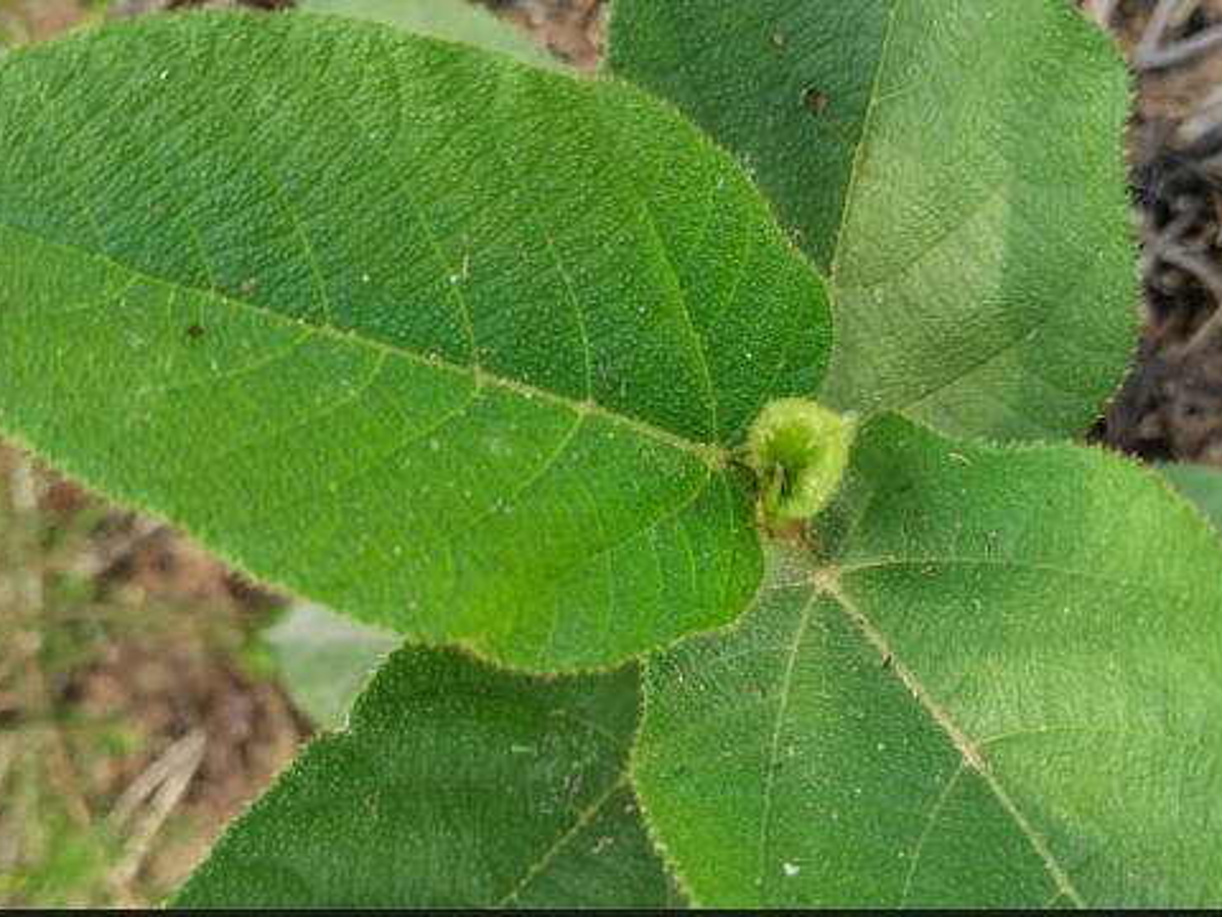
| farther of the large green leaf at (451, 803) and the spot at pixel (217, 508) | large green leaf at (451, 803) |
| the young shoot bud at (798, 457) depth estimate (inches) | 11 |
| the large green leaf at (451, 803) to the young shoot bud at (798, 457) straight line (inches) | 3 |
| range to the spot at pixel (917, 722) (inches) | 11 |
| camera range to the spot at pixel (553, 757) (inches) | 12 |
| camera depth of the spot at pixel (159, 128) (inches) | 10 |
